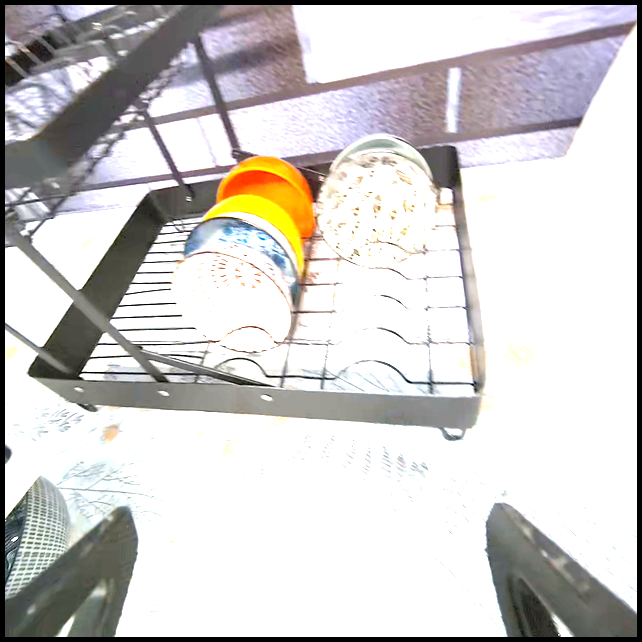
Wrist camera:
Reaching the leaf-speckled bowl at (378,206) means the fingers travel 6.8 cm to the right, 2.7 cm up and 30.5 cm forward.
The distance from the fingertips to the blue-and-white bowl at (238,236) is 25.0 cm.
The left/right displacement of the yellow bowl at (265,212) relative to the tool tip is 4.3 cm to the left.
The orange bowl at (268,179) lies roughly 35.6 cm from the fingertips.
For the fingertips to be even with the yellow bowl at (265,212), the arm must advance 27.9 cm.
